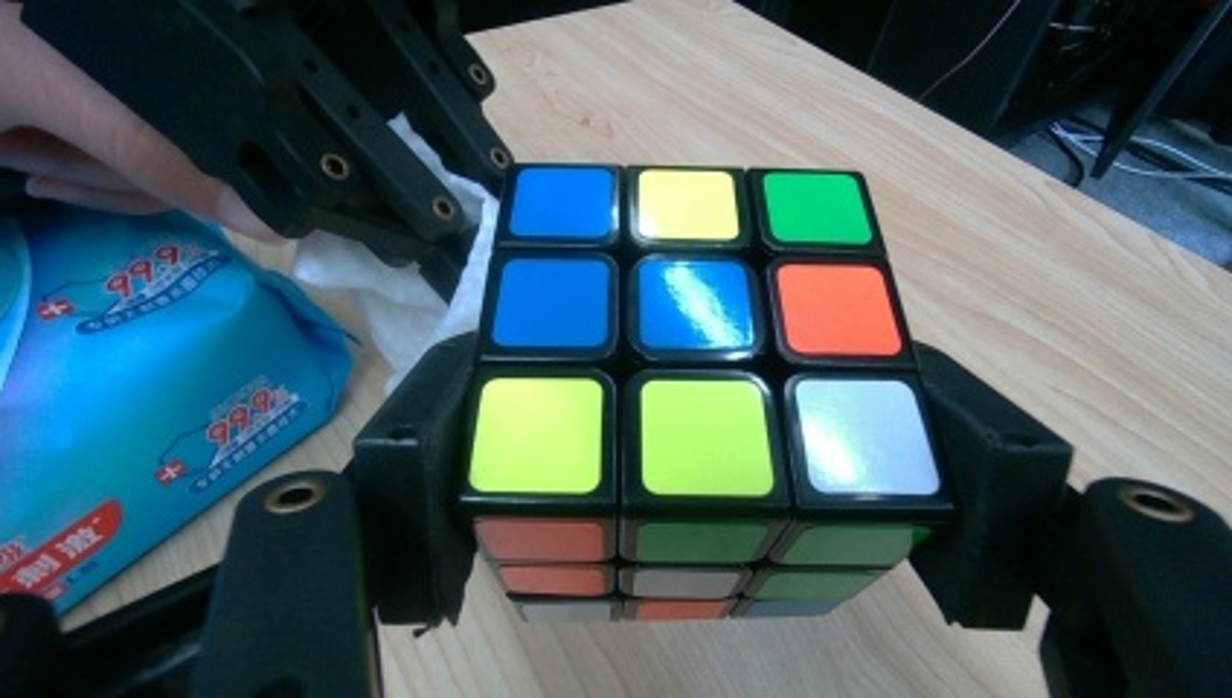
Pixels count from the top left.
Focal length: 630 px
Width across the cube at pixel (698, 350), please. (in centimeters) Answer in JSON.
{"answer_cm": 4.9}

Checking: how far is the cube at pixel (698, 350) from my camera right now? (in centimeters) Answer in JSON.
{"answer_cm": 7.2}

